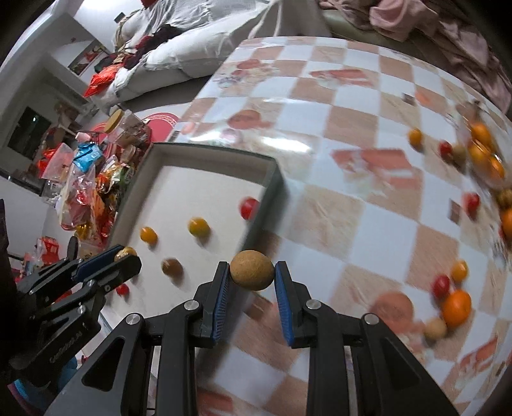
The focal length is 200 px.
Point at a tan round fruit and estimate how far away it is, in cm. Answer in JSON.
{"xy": [251, 269], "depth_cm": 11.1}
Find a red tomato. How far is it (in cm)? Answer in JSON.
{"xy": [253, 204], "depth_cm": 19.4}
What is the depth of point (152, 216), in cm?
26.2
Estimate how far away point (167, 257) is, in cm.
23.1
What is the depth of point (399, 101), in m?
0.183
